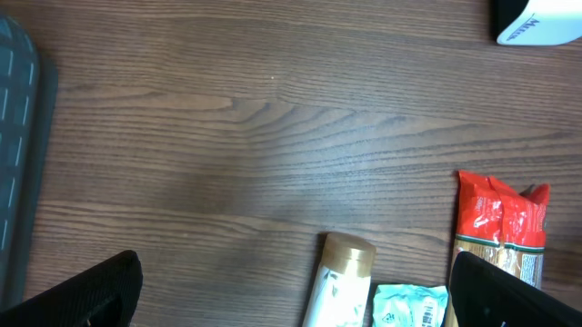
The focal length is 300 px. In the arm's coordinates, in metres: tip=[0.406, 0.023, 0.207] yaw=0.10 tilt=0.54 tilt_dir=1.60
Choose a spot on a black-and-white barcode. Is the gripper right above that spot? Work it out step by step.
Black-and-white barcode: pixel (429, 309)
Where the gripper would land: (281, 213)
Error right in the image: about 0.146 m
Error up in the image: about -0.090 m
Image right, in the arm's axes = (cos(yaw), sin(yaw)) = (cos(0.10), sin(0.10)) = (0.995, 0.100)
Image up, in the arm's axes = (-sin(yaw), cos(yaw)) = (-0.100, 0.995)
Move = error right * image right + error up * image up = 0.146 * (0.995, 0.100) + (-0.090) * (-0.100, 0.995) = (0.154, -0.075) m
New position = tip + move = (0.406, 0.023) + (0.154, -0.075) = (0.560, -0.052) m
Distance to move = sqrt(0.154^2 + (-0.075)^2) = 0.171 m
Lined up (within 0.02 m)? 0.171 >= 0.02, so no
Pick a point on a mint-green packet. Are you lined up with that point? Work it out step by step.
Mint-green packet: pixel (409, 304)
Where the gripper would land: (281, 213)
Error right in the image: about 0.125 m
Error up in the image: about -0.085 m
Image right, in the arm's axes = (cos(yaw), sin(yaw)) = (cos(0.10), sin(0.10)) = (0.995, 0.100)
Image up, in the arm's axes = (-sin(yaw), cos(yaw)) = (-0.100, 0.995)
Move = error right * image right + error up * image up = 0.125 * (0.995, 0.100) + (-0.085) * (-0.100, 0.995) = (0.133, -0.072) m
New position = tip + move = (0.406, 0.023) + (0.133, -0.072) = (0.539, -0.049) m
Distance to move = sqrt(0.133^2 + (-0.072)^2) = 0.151 m
Lined up (within 0.02 m)? 0.151 >= 0.02, so no
